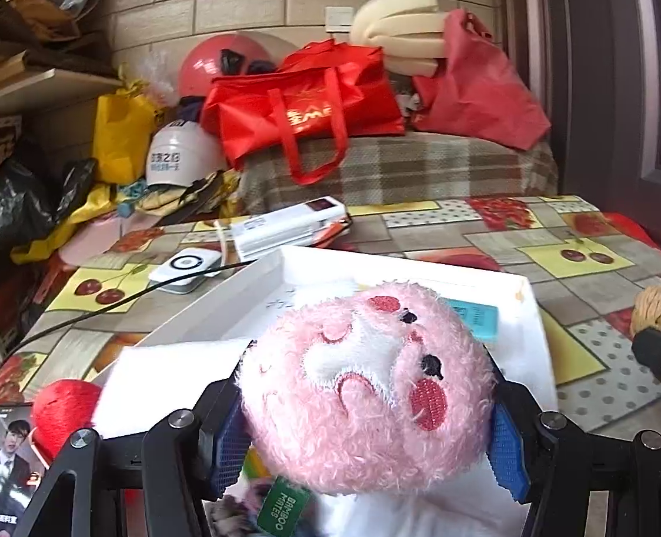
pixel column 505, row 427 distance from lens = 2.9 inches
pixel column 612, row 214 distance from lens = 28.8 inches
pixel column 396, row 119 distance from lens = 28.9 inches
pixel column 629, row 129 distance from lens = 25.1 inches
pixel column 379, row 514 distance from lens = 4.5 inches
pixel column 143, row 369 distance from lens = 5.6 inches
